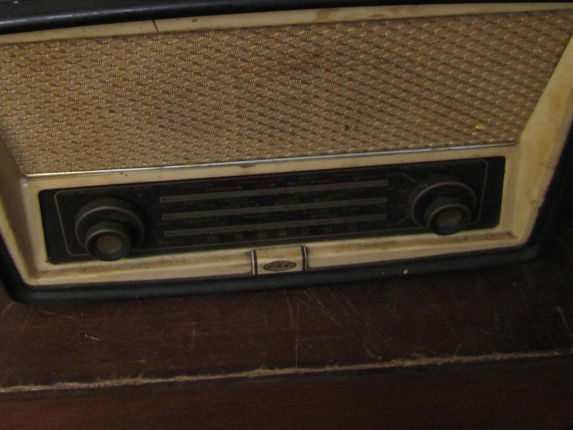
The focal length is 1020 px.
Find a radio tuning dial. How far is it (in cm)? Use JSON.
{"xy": [109, 228], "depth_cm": 81.4}
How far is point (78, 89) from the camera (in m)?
0.737
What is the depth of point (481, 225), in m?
0.877
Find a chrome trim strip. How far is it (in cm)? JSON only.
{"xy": [270, 162], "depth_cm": 81.3}
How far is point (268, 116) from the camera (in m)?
0.774
